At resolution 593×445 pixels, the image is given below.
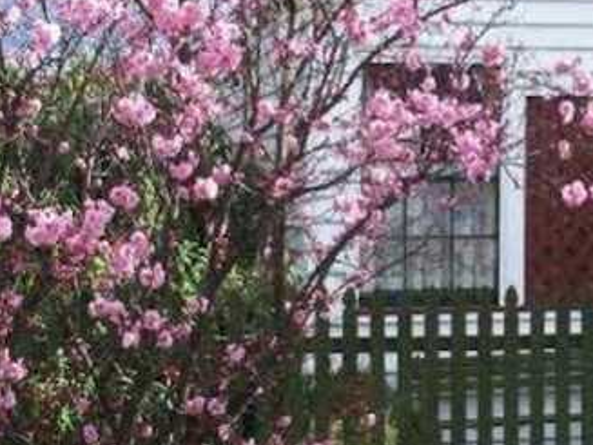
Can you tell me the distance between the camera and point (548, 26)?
32.8 feet

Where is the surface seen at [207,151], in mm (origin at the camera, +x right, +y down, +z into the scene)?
(-200, -162, 3700)

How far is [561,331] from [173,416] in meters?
4.64

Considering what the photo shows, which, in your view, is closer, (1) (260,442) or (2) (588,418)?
(1) (260,442)

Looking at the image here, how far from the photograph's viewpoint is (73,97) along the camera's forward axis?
377 centimetres

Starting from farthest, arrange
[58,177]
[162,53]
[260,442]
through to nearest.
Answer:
1. [260,442]
2. [58,177]
3. [162,53]

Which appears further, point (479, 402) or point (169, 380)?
point (479, 402)

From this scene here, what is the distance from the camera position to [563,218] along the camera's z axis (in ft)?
33.5

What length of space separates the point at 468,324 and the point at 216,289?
553 cm

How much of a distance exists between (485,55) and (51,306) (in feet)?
4.34

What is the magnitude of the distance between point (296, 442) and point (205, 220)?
3.57 m

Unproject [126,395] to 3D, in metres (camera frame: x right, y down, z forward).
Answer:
(-0.39, 0.40, 3.82)

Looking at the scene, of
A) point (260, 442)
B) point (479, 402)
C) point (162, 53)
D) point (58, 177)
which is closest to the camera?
point (162, 53)

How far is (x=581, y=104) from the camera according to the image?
8.02m

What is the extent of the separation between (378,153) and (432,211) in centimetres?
630

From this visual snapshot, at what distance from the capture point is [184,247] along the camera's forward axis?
4539mm

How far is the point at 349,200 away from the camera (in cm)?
395

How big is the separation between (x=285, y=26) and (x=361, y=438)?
4592mm

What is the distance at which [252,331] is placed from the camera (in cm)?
422

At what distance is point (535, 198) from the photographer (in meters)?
10.1

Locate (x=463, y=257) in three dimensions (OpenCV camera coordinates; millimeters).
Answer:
(1054, 220, 10152)

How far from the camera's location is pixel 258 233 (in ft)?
12.1
